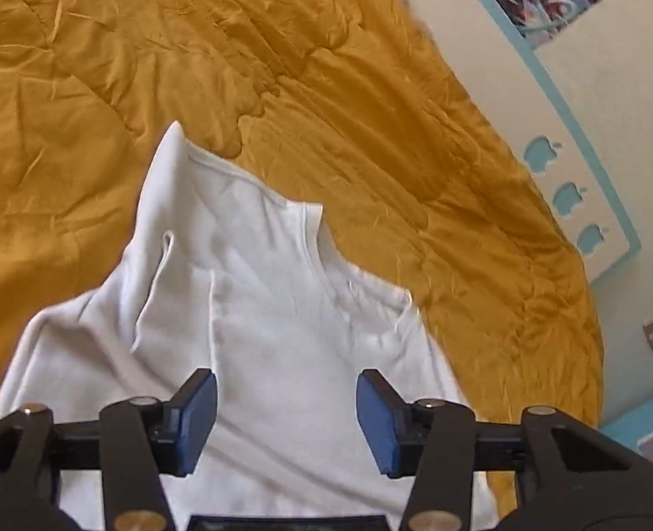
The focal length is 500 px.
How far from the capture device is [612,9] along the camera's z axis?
1091 millimetres

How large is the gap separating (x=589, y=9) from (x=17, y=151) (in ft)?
4.579

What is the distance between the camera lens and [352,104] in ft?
2.627

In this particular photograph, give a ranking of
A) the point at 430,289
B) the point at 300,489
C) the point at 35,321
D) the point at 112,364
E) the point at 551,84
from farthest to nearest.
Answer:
the point at 551,84 > the point at 430,289 > the point at 300,489 > the point at 112,364 > the point at 35,321

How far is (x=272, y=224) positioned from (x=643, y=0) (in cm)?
132.3

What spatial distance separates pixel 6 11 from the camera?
0.259 meters

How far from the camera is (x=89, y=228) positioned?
0.857 ft

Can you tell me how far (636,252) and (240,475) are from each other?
1.598 meters

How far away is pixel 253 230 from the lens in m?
0.429

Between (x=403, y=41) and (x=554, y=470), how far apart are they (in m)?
0.934

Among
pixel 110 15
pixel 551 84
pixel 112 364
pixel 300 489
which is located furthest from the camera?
pixel 551 84

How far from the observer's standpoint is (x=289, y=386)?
0.344 m

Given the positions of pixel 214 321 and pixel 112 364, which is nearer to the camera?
pixel 112 364

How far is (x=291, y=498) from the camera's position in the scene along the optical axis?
278mm

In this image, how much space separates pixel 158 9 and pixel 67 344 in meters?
0.423

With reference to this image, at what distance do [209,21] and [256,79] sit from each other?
4.00 inches

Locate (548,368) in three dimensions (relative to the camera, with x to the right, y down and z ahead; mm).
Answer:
(510, 235, 1054)

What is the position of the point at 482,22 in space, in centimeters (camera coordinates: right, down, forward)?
(40.4, -61.1, 112.8)

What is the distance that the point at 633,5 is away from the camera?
3.512ft

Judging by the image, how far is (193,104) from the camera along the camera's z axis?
1.446 feet

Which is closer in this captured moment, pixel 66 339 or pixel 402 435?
pixel 402 435

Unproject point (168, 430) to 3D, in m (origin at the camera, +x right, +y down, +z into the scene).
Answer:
(-0.032, 0.034, 0.096)
